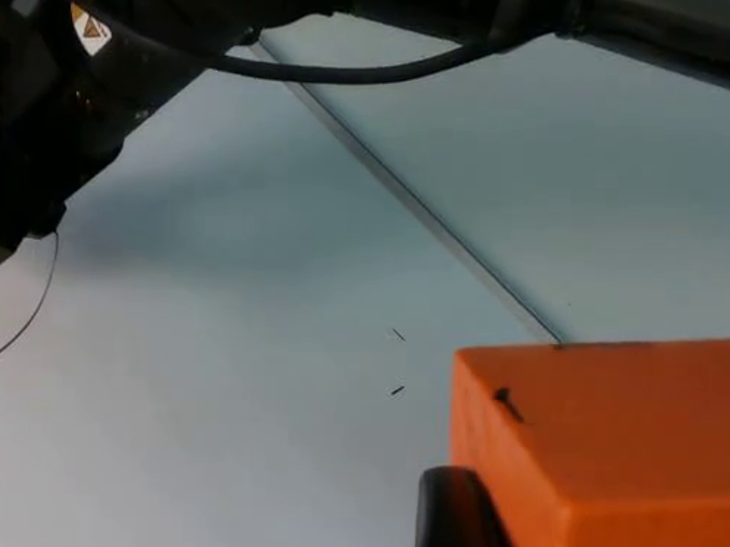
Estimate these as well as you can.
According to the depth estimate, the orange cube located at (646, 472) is 3.5 in from the camera.
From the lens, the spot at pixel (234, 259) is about 22.8 in away.
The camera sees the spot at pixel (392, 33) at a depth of 30.9 in.
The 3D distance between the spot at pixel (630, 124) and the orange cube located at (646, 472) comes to 28.8 in.
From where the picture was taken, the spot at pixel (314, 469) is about 19.7 in away.
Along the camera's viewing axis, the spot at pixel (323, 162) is 25.8 in out.
